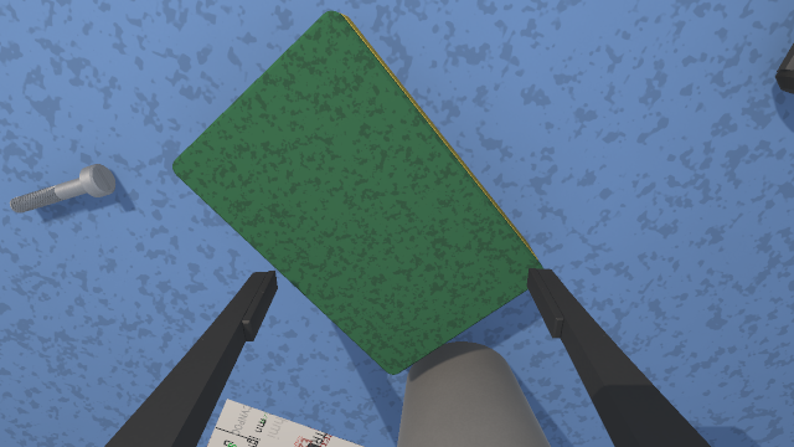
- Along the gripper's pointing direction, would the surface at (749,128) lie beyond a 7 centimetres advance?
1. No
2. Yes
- 1
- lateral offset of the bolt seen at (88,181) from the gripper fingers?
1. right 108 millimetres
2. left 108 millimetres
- 2
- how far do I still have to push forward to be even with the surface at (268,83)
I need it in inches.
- 0.3 inches
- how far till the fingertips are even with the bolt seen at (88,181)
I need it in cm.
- 2.0 centimetres
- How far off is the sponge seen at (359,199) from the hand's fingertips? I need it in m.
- 0.029 metres
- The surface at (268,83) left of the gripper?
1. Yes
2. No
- 1
